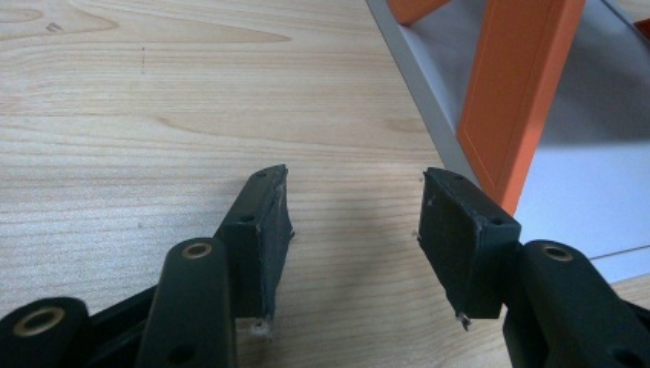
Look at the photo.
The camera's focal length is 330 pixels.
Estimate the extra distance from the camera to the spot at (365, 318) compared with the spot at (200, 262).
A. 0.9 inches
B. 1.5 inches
B
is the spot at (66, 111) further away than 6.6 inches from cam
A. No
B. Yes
A
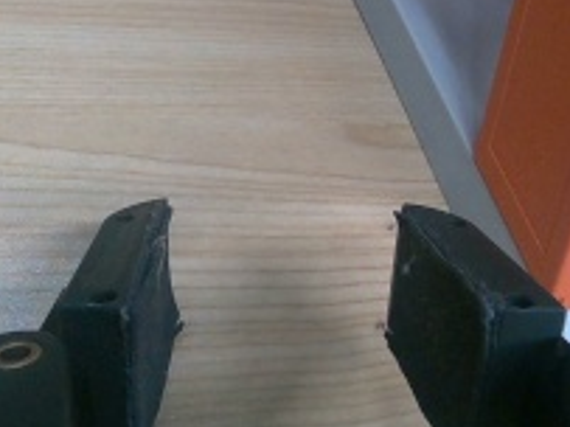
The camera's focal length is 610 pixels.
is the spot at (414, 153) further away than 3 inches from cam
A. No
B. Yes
B
